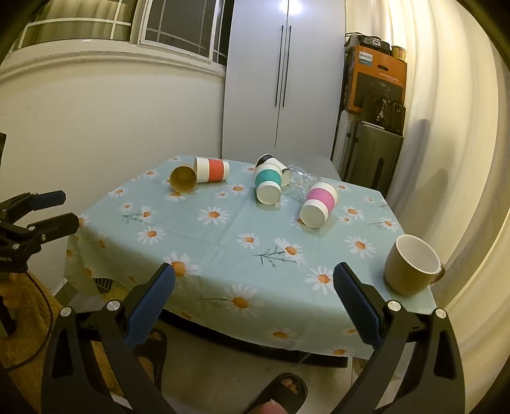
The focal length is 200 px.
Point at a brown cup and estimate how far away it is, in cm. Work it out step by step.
Location: (183, 177)
Edges: (173, 169), (193, 189)
Size in pixels = sqrt((193 - 173)**2 + (189 - 169)**2) = 28 px
Actual size ~ 6.9 cm
Distance = focal length * actual size / size in pixels = 200 * 6.9 / 28 = 49.3 cm
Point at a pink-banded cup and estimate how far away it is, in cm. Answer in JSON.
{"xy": [318, 204], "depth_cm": 35.8}
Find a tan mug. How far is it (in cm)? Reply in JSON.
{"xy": [411, 269], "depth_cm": 20.0}
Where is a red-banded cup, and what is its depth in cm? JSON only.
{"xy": [213, 169], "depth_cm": 49.5}
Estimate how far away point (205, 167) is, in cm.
48.5
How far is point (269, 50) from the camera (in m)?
1.21
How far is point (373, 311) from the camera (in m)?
0.06
